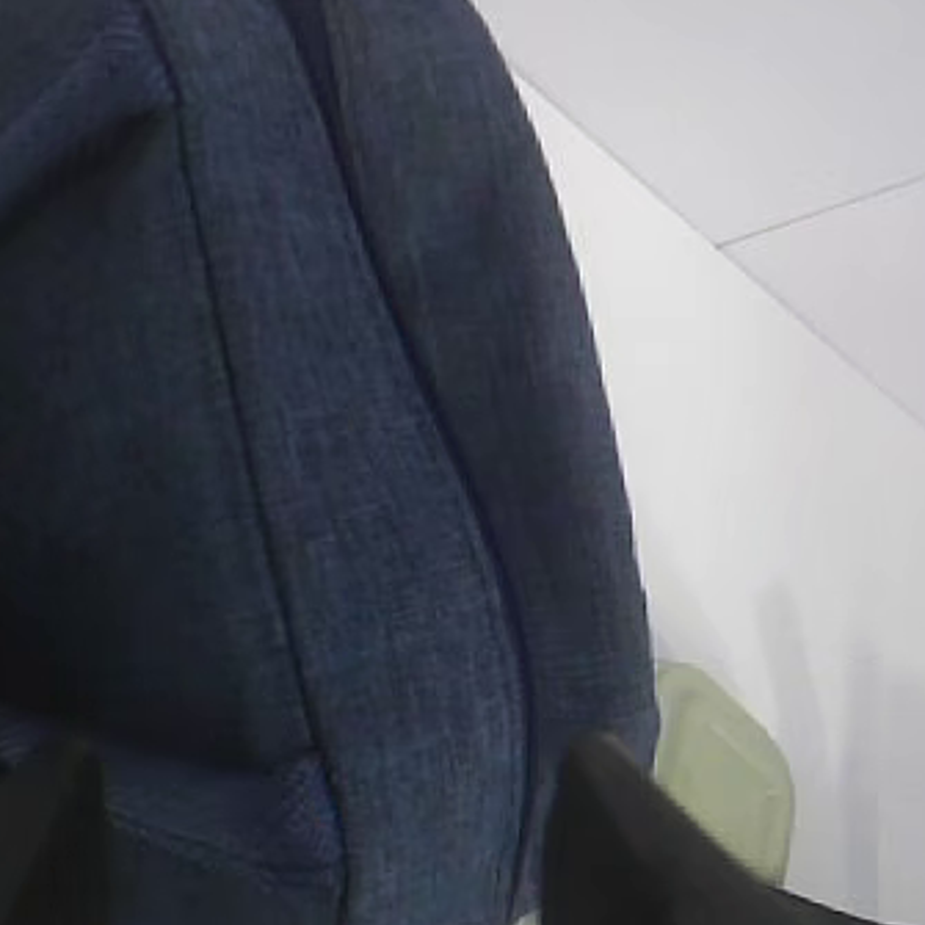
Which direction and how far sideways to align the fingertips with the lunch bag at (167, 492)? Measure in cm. Left 2.3 cm
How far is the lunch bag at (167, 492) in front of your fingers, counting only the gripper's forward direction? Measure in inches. 3.4 in
